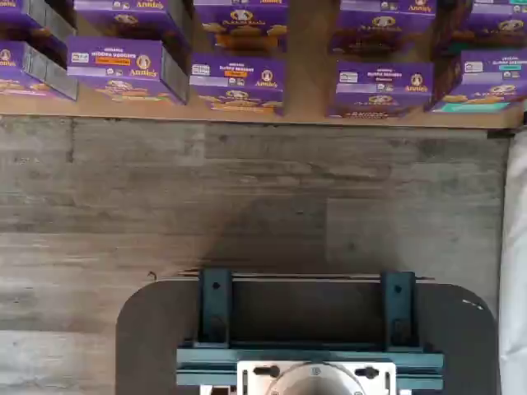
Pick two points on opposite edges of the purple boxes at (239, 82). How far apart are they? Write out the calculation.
Real span: about 13.7 cm
Opposite edges: (190, 78), (283, 86)
Span in pixels = sqrt((283 - 190)^2 + (86 - 78)^2) = 93 px
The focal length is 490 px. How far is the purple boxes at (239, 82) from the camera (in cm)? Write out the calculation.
Depth = focal length * real span / span in pixels = 490 * 13.7 / 93 = 72.2 cm
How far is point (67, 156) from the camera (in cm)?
101.2
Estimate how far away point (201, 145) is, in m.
1.003
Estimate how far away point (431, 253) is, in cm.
98.8
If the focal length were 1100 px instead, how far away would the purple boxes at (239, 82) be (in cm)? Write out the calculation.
Depth = focal length * real span / span in pixels = 1100 * 13.7 / 93 = 162.0 cm
